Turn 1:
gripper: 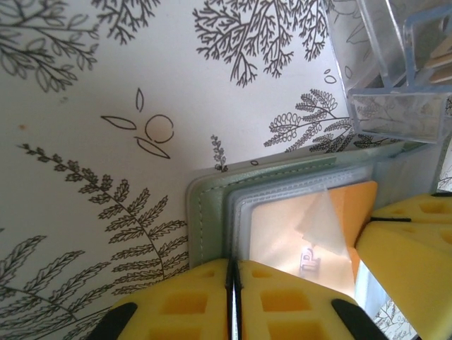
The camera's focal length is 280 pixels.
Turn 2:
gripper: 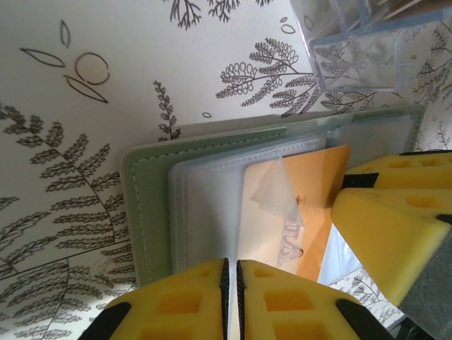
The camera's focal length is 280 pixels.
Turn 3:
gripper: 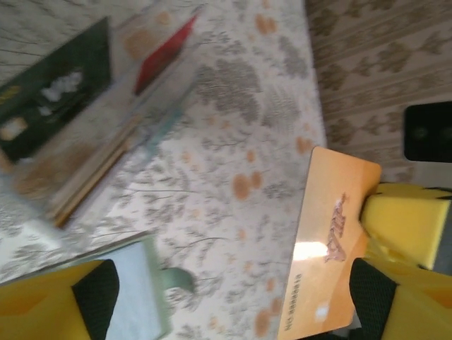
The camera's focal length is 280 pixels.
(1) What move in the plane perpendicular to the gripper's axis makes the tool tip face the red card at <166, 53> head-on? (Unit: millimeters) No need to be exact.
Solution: left by 55 millimetres; up by 59 millimetres
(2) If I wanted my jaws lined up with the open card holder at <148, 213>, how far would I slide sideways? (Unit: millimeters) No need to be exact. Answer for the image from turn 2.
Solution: left by 27 millimetres
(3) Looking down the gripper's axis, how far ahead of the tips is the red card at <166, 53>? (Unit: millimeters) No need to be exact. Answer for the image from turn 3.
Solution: 183 millimetres
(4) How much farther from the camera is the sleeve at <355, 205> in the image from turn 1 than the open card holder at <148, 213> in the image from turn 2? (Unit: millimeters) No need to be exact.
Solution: 26 millimetres
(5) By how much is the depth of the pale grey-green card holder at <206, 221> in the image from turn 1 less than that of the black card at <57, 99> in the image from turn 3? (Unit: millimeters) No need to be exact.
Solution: 64 millimetres
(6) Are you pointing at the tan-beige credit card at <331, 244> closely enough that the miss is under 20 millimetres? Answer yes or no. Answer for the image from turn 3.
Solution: no
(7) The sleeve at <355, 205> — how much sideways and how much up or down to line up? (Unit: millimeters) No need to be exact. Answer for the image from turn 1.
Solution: right by 50 millimetres; up by 10 millimetres
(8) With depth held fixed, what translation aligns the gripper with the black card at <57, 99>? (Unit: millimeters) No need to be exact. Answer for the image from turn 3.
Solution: left by 95 millimetres; up by 42 millimetres
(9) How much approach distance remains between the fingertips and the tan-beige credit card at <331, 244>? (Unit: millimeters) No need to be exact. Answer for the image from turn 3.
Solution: 30 millimetres
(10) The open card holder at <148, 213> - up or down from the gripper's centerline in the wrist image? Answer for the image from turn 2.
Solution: up
